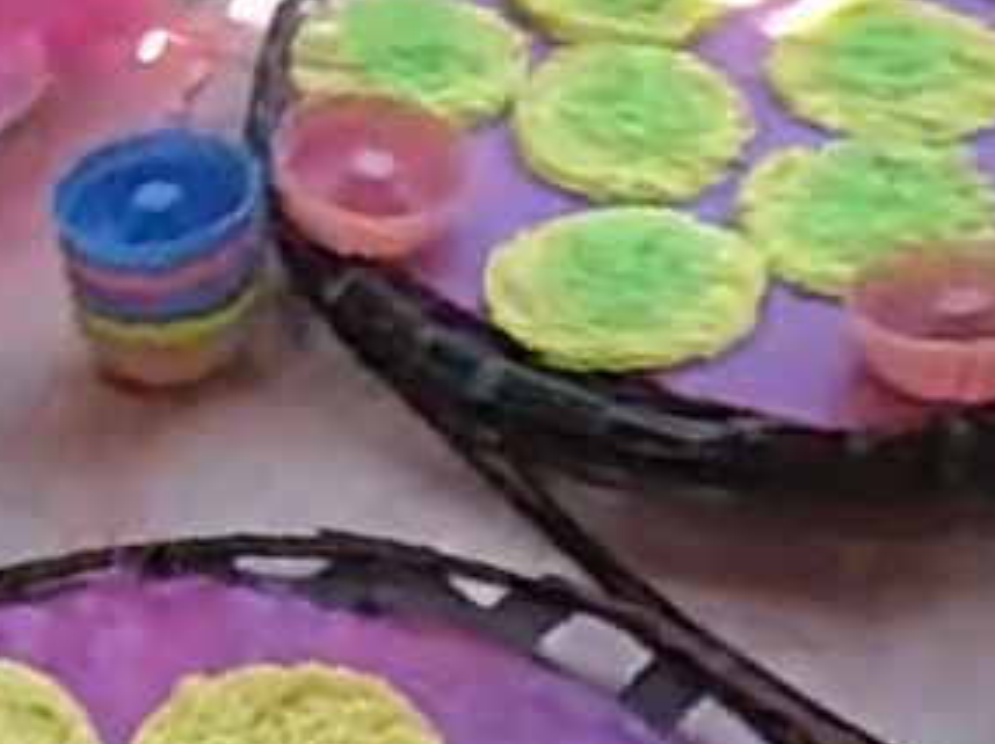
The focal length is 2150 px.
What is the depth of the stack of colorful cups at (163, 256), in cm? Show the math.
Edges: (163, 125), (163, 389)
Real size: about 8.1 cm
Apparent size = 389 - 125 = 264 px
Depth = focal length * real size / apparent size = 2150 * 8.1 / 264 = 66.0 cm
